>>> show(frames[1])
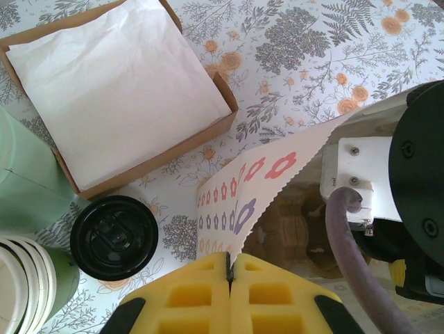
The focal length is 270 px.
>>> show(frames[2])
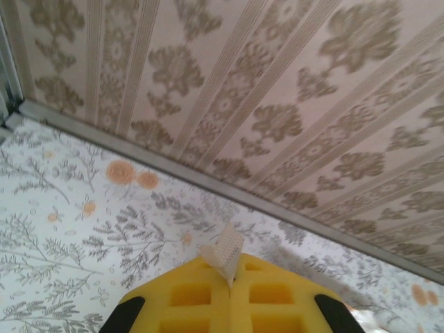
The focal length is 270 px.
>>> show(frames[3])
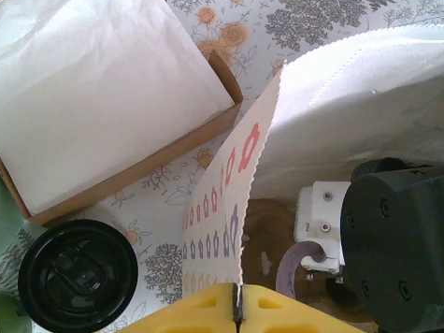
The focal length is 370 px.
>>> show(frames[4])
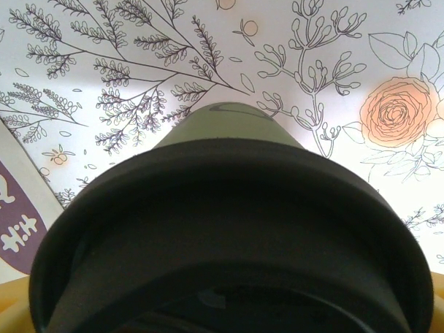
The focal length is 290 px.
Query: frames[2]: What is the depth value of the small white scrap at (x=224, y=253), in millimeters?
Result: 73mm
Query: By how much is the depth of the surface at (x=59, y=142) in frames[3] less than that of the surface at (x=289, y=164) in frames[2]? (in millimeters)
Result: 104mm
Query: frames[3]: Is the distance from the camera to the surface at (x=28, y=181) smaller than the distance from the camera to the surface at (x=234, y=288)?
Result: no
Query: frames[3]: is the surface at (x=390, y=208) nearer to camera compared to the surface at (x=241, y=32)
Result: yes
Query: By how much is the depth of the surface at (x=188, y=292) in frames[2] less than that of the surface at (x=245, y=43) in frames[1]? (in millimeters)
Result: 361mm
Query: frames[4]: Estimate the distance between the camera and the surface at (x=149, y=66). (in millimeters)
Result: 146mm
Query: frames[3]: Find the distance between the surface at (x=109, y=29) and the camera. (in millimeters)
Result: 349mm
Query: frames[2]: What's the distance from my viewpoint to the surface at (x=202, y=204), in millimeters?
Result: 429mm
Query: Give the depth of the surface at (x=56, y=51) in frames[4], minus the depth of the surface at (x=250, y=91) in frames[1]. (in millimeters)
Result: -266mm
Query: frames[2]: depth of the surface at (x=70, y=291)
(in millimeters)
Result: 308mm
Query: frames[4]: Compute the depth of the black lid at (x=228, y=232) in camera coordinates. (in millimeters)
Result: 53mm
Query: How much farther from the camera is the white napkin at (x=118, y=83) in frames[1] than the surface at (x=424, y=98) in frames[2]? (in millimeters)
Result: 50mm
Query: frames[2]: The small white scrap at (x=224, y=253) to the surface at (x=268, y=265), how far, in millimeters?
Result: 16mm
